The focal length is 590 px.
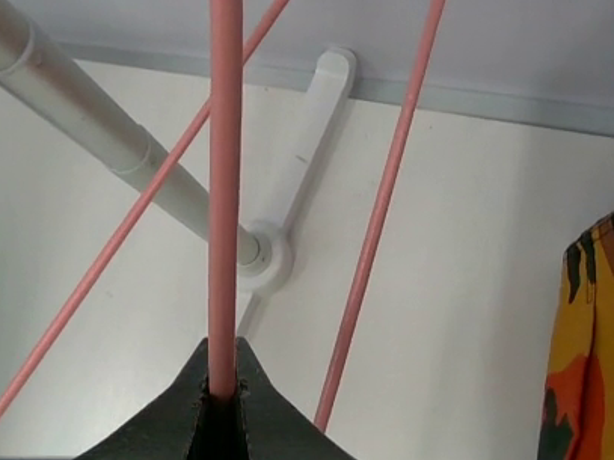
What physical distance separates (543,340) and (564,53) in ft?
0.65

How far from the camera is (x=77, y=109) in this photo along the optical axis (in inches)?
7.71

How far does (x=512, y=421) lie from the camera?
42.1 cm

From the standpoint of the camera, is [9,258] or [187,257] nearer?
[187,257]

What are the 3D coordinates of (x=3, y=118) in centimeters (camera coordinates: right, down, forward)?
(-31.4, -11.7, 58.7)

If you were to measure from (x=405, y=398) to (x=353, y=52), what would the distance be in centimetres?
27.8

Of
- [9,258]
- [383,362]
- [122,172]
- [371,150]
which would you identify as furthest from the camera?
[9,258]

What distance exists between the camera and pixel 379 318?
45.8cm

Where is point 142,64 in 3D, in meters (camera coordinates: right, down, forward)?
(-0.161, -0.162, 0.574)

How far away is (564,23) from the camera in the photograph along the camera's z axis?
1.337ft

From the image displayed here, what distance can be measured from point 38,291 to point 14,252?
5.1 centimetres

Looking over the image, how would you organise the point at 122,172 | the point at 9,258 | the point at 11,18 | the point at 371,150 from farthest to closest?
the point at 9,258, the point at 371,150, the point at 122,172, the point at 11,18

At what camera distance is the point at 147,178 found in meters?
0.26

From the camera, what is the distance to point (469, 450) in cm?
42.0

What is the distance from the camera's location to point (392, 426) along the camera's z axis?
1.424ft

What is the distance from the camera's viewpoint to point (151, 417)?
0.298ft

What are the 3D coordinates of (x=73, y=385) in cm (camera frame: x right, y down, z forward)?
(-20.4, 13.6, 48.9)

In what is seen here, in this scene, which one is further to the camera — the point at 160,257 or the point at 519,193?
the point at 160,257

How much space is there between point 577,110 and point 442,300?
17.9cm

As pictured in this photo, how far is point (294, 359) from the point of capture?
0.46 m

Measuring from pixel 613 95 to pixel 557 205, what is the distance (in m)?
0.09

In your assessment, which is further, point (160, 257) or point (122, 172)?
point (160, 257)

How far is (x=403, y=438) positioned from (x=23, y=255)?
1.240 ft
